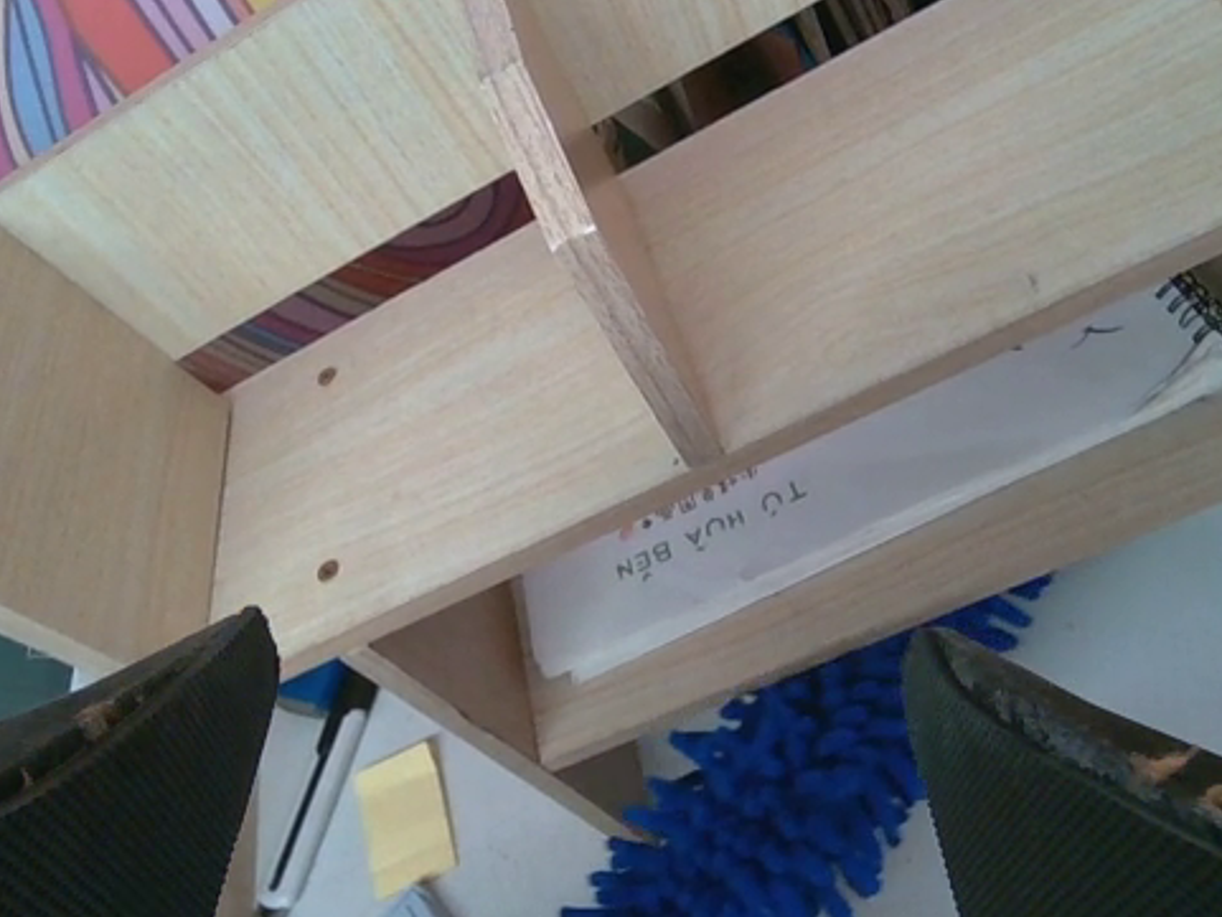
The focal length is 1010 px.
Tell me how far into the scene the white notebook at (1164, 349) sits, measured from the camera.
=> ~35.8 centimeters.
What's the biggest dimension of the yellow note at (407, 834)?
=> ~7.3 centimeters.
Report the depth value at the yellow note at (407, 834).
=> ~56.1 centimeters.
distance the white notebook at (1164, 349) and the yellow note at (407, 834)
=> ~43.9 centimeters.
